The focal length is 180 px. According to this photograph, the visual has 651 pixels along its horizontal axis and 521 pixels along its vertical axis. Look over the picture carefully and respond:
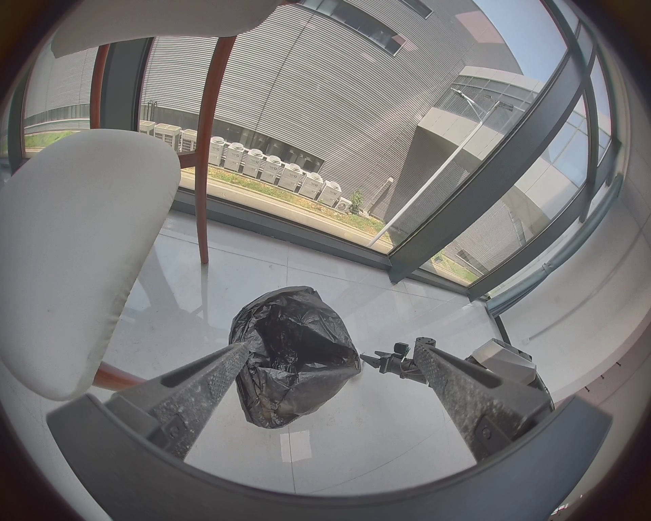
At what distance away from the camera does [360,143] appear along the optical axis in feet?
1.870

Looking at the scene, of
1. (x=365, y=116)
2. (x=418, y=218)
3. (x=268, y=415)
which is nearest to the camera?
(x=268, y=415)

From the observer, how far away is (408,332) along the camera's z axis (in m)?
0.850

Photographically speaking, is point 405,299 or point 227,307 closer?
point 227,307

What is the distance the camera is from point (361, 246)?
0.991m

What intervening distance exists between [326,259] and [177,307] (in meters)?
0.647

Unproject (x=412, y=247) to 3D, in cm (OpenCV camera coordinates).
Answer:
(49.6, -7.5, 93.8)

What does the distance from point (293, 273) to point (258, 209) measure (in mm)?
328

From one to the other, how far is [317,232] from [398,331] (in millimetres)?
645

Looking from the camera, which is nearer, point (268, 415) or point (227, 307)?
point (268, 415)

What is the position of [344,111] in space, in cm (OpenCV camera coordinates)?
(6.4, -49.9, 47.7)

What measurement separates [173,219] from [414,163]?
1.008 m

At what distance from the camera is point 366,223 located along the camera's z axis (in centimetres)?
87.4

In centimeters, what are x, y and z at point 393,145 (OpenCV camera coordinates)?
(26.4, -44.4, 57.6)

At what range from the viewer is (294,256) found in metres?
0.772

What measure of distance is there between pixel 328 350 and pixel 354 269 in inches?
24.02

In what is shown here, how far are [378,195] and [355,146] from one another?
0.254 meters

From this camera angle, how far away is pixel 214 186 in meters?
0.625

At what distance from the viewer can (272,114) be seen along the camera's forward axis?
463 millimetres

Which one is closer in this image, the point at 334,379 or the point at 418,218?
the point at 334,379

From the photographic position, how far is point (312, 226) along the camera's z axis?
855mm

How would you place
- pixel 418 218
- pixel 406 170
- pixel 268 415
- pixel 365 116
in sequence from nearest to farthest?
pixel 268 415
pixel 365 116
pixel 406 170
pixel 418 218

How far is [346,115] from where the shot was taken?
0.490m
